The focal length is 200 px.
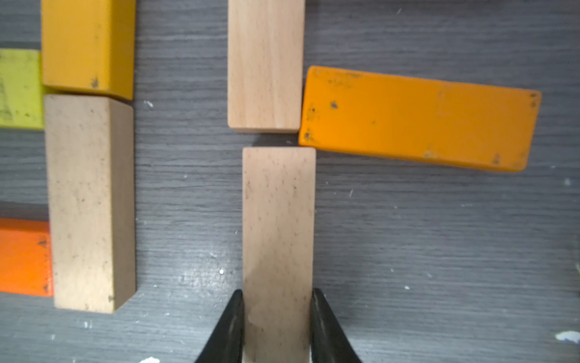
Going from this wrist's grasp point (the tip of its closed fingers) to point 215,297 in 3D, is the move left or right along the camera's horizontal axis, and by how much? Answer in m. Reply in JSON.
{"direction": "left", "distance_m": 0.034}

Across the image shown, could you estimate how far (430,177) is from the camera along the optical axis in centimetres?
9.1

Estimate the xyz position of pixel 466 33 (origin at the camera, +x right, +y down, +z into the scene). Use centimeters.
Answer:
(7.9, -5.9, 8.5)

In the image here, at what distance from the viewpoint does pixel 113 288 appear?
0.09 meters

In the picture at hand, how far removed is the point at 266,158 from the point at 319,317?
0.06 meters

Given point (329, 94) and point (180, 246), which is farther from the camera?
point (180, 246)

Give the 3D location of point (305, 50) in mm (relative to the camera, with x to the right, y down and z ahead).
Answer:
(11, -55, 90)

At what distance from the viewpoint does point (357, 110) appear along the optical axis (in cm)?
7.9

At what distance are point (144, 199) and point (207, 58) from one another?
0.07 metres

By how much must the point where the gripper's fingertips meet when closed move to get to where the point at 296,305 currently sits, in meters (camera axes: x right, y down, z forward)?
(0.006, -0.004, -0.013)

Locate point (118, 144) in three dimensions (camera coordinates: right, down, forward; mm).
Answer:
(-72, -16, 89)

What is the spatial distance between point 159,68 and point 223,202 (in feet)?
0.21

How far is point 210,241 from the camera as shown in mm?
101

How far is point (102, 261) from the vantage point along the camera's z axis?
89 mm

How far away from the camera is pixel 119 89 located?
0.288 feet

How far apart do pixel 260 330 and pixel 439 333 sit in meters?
0.09

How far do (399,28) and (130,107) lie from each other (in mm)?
125

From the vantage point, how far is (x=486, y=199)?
0.297 feet

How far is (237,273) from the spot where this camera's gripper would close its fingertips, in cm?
2.5

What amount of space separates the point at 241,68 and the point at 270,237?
6.2cm

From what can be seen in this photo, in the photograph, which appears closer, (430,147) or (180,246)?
(430,147)

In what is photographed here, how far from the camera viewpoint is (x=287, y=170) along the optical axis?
0.08 meters

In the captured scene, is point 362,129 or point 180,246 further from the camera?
point 180,246

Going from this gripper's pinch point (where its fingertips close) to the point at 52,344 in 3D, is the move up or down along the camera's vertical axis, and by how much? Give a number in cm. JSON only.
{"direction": "down", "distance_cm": 3.4}

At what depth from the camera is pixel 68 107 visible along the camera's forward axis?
84 mm
